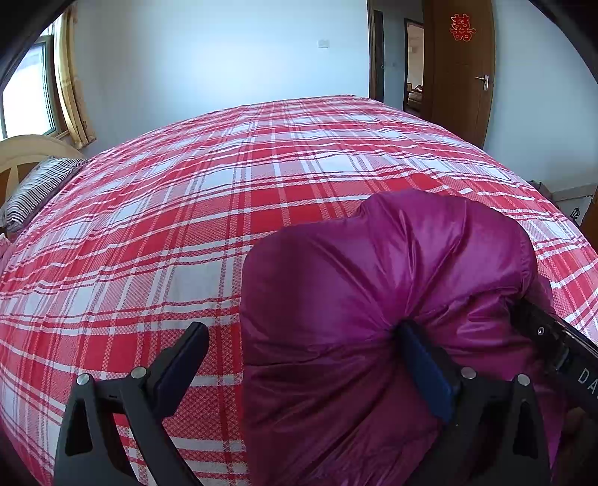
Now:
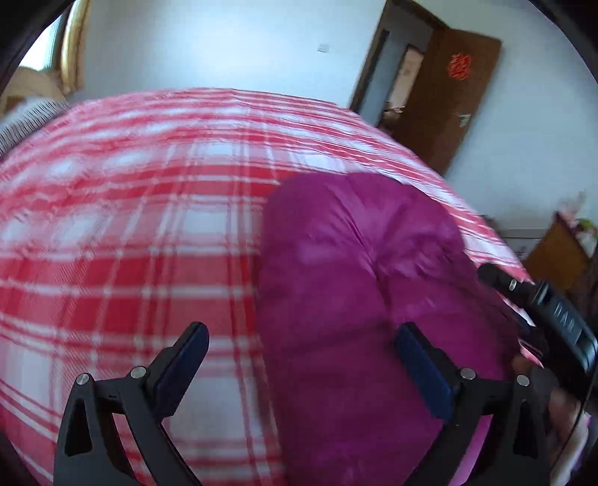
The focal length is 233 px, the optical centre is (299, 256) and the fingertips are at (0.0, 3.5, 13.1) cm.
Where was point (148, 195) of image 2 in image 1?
[142, 251]
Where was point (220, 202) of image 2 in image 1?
[215, 248]
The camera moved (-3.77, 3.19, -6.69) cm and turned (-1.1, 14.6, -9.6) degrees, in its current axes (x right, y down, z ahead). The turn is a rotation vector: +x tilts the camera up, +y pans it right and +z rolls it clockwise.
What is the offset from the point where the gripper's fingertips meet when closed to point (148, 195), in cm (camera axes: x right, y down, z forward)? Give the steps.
Same point in image 1: (142, 251)
Lens distortion: noticeable, but triangulation still works here
Without the rotation = (142, 251) rotated by (1.1, -14.6, 9.6) degrees = (39, 206)
Shift in x = 39 - 148 = -109 px
Pixels from centre = 39 - 299 = -260 px
Depth = (focal length * move right - pixels from centre * move ahead) / shift = (233 * (-3.77) - (-260) * (-6.69)) / (-109) = (-878.41 - 1739.4) / (-109) = -2617.81 / (-109) = 24.0 cm
Right of the camera: about -18.9 cm
Down from the camera: about -7.6 cm
From the fingertips = (right, down, depth) - fingertips = (-18.9, -7.6, 24.0) - (0.0, 3.5, 13.1) = (-18.9, -11.1, 10.9) cm
Between the fingers? no
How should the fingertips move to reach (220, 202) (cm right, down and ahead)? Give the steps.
Same point in image 1: (215, 248)
Lens distortion: small
Without the rotation = (215, 248) rotated by (1.1, -14.6, 9.6) degrees = (143, 221)
Shift in x = 143 - 220 = -77 px
Pixels from centre = 143 - 299 = -156 px
Depth = (focal length * move right - pixels from centre * move ahead) / shift = (233 * (-3.77) - (-156) * (-6.69)) / (-77) = (-878.41 - 1043.64) / (-77) = -1922.05 / (-77) = 25.0 cm
Right of the camera: about -8.9 cm
Down from the camera: about -6.1 cm
From the fingertips = (right, down, depth) - fingertips = (-8.9, -6.1, 25.0) - (0.0, 3.5, 13.1) = (-8.9, -9.6, 11.9) cm
Between the fingers? no
